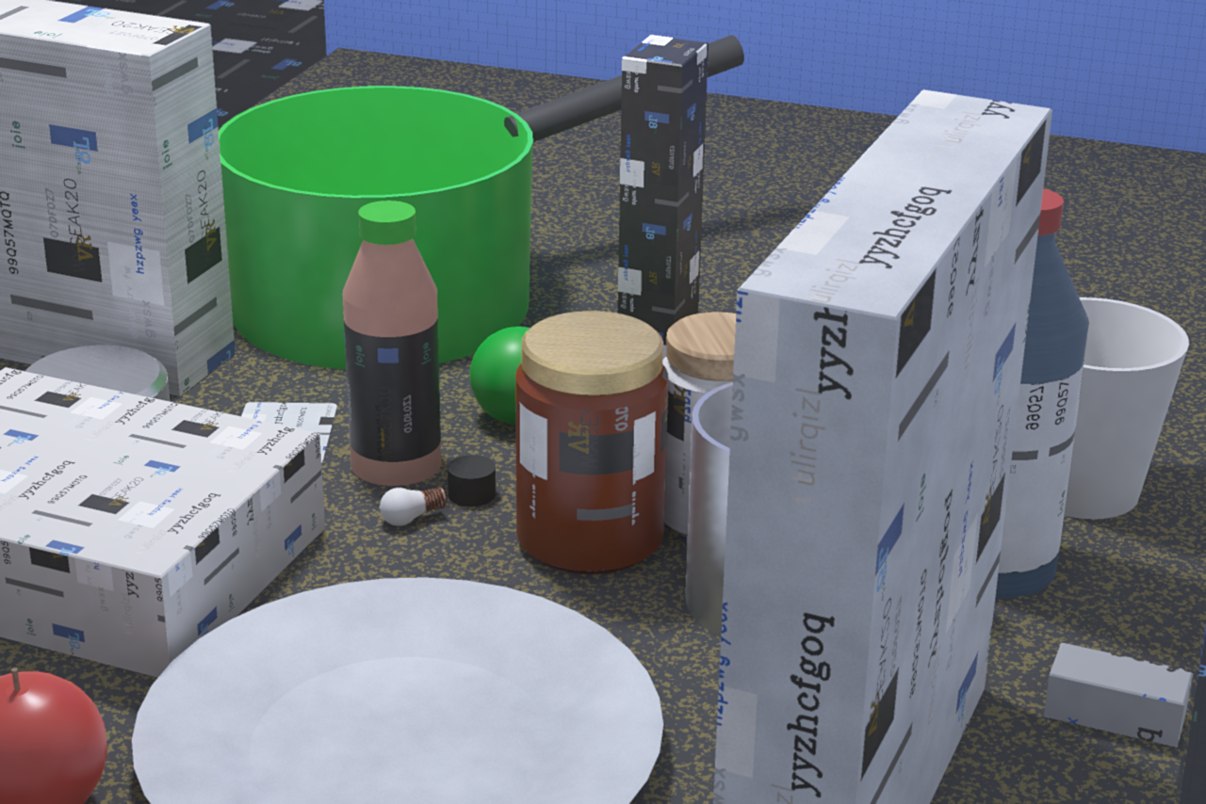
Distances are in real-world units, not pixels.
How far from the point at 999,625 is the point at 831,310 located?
0.403 meters

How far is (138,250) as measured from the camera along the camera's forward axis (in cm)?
121.6

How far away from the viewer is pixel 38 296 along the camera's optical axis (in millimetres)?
1261

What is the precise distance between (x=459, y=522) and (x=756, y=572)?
40.4 cm

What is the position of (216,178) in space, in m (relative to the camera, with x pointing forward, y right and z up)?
(1.244, -0.229, 0.133)

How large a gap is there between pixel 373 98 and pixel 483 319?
0.201 meters

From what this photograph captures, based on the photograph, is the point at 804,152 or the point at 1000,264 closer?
the point at 1000,264

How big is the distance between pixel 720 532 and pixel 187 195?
408 millimetres

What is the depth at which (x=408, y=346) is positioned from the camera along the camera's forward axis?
112.5cm

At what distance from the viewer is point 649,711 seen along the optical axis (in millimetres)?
949

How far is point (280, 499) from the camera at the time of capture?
1.064 m

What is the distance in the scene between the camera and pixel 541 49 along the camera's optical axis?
1787mm

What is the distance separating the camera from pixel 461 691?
0.983 metres

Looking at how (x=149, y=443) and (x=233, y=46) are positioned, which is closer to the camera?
(x=149, y=443)

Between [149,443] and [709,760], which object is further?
[149,443]

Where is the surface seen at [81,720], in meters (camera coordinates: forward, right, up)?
(0.881, -0.219, -0.134)

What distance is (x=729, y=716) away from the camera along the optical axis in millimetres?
777

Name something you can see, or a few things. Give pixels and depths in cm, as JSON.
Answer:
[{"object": "cap", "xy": [471, 480], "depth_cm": 113.5}, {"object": "box", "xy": [141, 518], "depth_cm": 101.2}]
